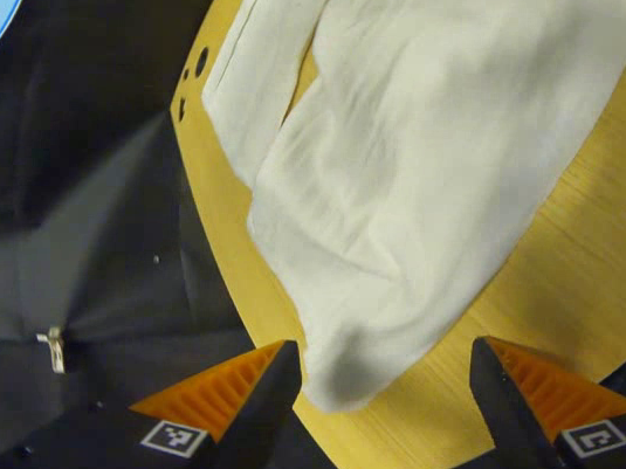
(1) Quick one: depth of the spot at (173, 280)?
Solution: The camera sees the spot at (173, 280) at a depth of 704 mm.
(2) What is the depth value of the spot at (201, 297)?
Solution: The picture puts the spot at (201, 297) at a depth of 712 mm.
(3) Are the camera and the spot at (152, 52) less than 400 mm apart? (Y/N)
Solution: N
(4) depth from camera for the spot at (89, 124)
Solution: The range from the camera to the spot at (89, 124) is 577 mm.
